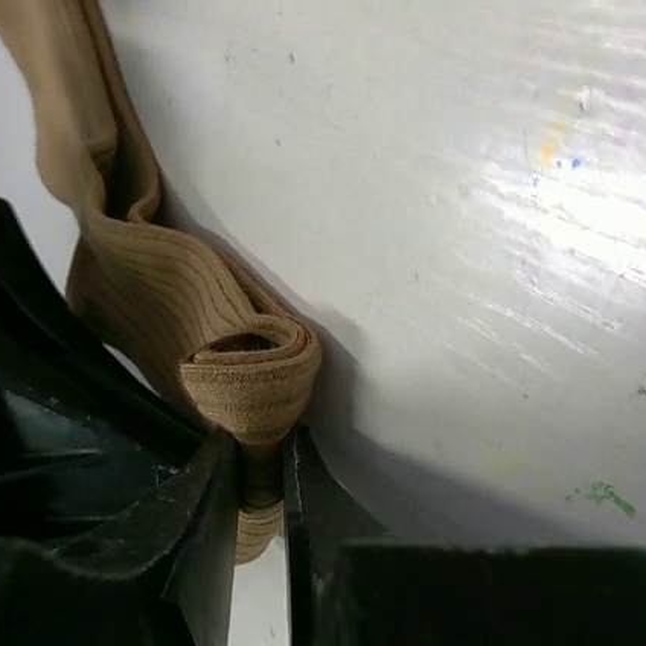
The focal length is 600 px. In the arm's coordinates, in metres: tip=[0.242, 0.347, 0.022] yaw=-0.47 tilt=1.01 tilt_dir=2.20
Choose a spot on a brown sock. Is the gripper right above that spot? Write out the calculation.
Brown sock: pixel (209, 335)
Spot straight below the gripper: (300, 422)
Gap right in the picture ≈ -0.022 m
Gap up in the picture ≈ 0.020 m
Picture right, in the arm's axes = (cos(yaw), sin(yaw)) = (cos(-0.47), sin(-0.47)) = (0.892, -0.453)
Picture up, in the arm's axes = (-sin(yaw), cos(yaw)) = (0.453, 0.892)
Move = gap right * picture right + gap up * picture up = -0.022 * (0.892, -0.453) + 0.020 * (0.453, 0.892) = (-0.011, 0.028) m
Target = tip + move = (0.242, 0.347) + (-0.011, 0.028) = (0.231, 0.375) m
Distance to move = sqrt((-0.011)^2 + 0.028^2) = 0.030 m
Lined up (within 0.02 m)? 0.030 >= 0.02, so no
